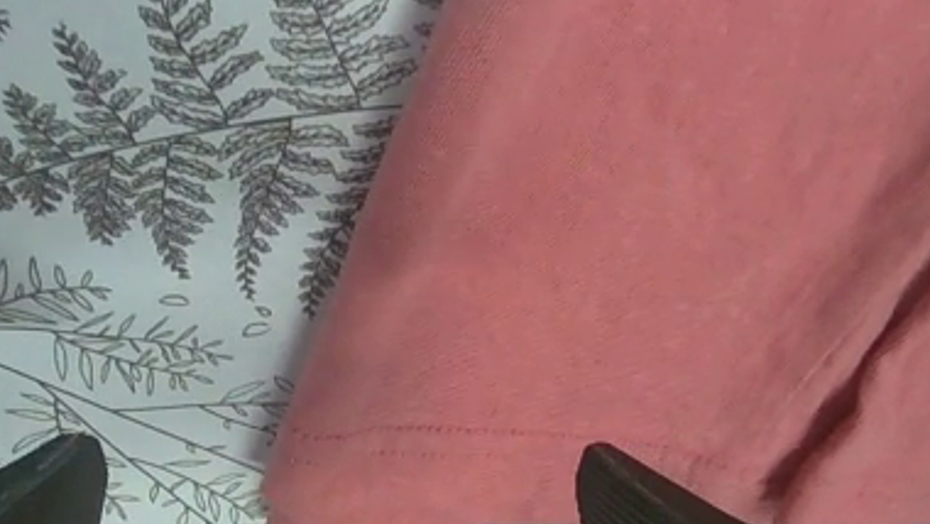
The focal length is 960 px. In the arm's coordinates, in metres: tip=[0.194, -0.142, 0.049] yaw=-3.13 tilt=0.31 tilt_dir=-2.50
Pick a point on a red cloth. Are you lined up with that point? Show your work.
Red cloth: at (759, 194)
Where the gripper would land: (283, 309)
Error right in the image ≈ 0.093 m
Error up in the image ≈ 0.013 m
Image right, in the arm's axes = (cos(yaw), sin(yaw)) = (cos(-3.13), sin(-3.13)) = (-1.000, -0.012)
Image up, in the arm's axes = (-sin(yaw), cos(yaw)) = (0.012, -1.000)
Move = error right · image right + error up · image up = 0.093 · (-1.000, -0.012) + 0.013 · (0.012, -1.000) = (-0.093, -0.014) m
Target = tip + move = (0.194, -0.142) + (-0.093, -0.014) = (0.101, -0.156) m
Distance to move = √((-0.093)² + (-0.014)²) = 0.094 m
Lined up (within 0.02 m)? 0.094 ≥ 0.02, so no
